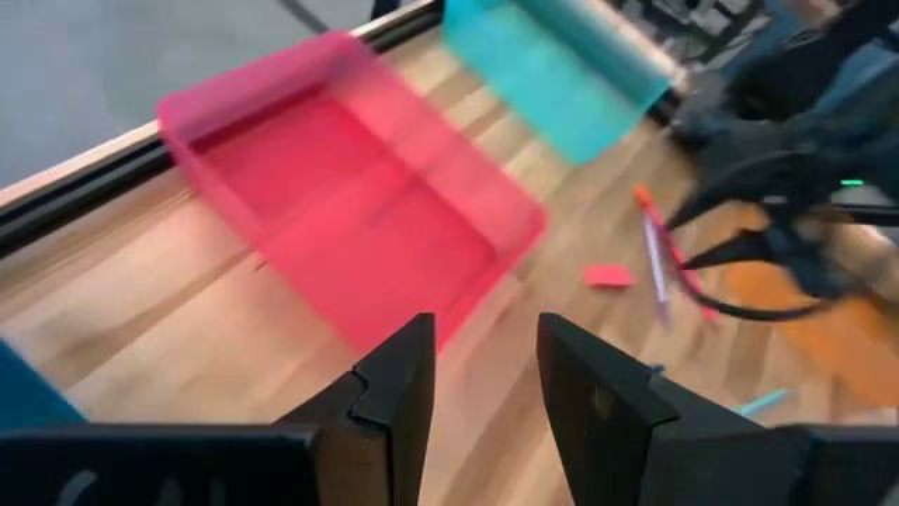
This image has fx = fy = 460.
> hmm, the pink bin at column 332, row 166... left of my hand or right?
left
> From the fingertips, how far forward (along the gripper axis) is the pink bin (centimeters)?
~31.6 cm
> I want to know the distance between the gripper fingertips and the pink eraser. In centimeters, please.
~39.2 cm
